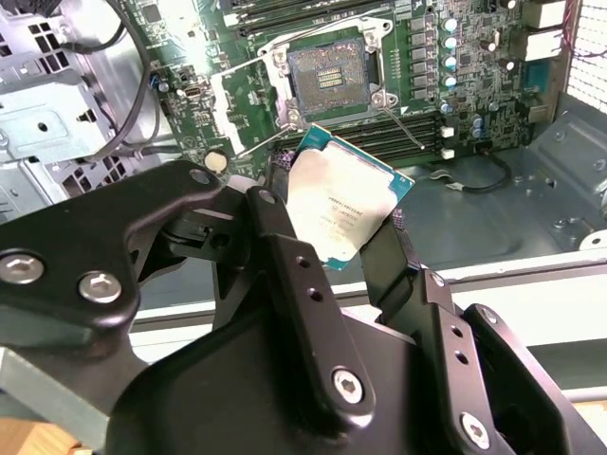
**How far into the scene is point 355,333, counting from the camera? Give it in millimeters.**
83 mm.

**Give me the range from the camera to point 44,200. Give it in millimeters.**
276 mm.

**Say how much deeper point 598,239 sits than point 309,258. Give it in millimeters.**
113 mm.

